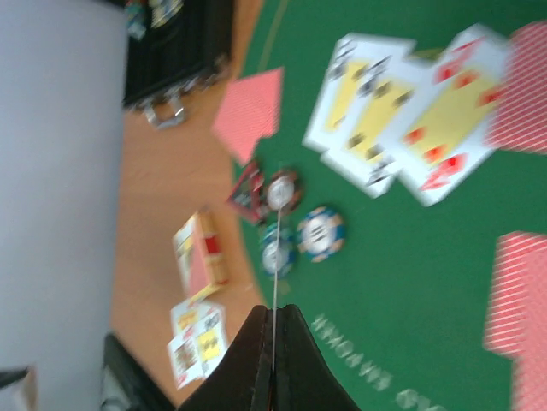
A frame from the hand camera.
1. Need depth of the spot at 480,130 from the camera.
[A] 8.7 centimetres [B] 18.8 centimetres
B
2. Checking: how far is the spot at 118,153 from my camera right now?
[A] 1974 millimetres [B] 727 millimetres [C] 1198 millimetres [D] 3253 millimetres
B
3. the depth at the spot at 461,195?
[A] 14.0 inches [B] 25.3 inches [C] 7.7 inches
C
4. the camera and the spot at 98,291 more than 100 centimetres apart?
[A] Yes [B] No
B
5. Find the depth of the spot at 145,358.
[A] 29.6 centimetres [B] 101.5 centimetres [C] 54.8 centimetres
C
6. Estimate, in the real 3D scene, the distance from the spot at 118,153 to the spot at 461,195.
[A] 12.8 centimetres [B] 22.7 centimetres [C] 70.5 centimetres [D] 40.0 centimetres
C
